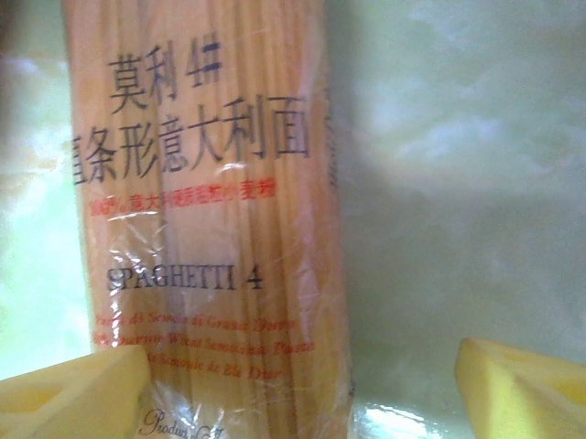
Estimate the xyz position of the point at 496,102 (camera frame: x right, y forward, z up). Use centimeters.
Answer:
(5.7, 10.0, 3.3)

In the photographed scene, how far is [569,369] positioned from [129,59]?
12.3 centimetres

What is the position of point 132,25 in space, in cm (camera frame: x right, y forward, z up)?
(-4.2, 9.1, 5.0)

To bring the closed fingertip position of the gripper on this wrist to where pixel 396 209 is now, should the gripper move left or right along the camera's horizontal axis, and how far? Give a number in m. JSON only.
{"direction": "right", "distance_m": 0.028}

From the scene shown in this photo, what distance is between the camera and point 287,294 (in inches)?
3.15

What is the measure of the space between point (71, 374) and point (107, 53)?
77 mm

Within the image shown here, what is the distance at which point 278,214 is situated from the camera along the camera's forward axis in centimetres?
8.0

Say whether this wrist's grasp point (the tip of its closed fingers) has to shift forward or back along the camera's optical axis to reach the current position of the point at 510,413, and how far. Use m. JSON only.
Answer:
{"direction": "back", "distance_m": 0.021}

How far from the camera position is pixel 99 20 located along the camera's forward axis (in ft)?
0.289

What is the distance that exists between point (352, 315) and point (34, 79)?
134 mm

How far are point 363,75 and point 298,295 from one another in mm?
68

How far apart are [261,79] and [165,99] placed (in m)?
0.025

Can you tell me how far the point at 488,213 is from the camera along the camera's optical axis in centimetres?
10.1

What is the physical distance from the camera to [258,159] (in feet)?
0.261

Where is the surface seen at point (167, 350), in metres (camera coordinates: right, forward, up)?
(-0.032, 0.088, -0.033)

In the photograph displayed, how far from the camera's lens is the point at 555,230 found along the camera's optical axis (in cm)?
9.9

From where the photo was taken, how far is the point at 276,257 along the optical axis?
80mm

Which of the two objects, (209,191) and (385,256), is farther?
(385,256)

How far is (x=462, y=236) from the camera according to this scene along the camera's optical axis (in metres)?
0.103

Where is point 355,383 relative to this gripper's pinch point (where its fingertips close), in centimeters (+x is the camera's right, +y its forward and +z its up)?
(1.7, 1.6, -1.4)

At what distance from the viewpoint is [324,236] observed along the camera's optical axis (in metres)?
0.083

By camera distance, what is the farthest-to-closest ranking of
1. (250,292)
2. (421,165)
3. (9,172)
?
(9,172)
(421,165)
(250,292)

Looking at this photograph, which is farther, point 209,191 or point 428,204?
point 428,204

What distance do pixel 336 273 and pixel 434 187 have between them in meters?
0.042

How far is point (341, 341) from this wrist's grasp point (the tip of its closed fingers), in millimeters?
14

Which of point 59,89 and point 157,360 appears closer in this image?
point 157,360

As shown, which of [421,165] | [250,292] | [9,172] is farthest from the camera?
[9,172]
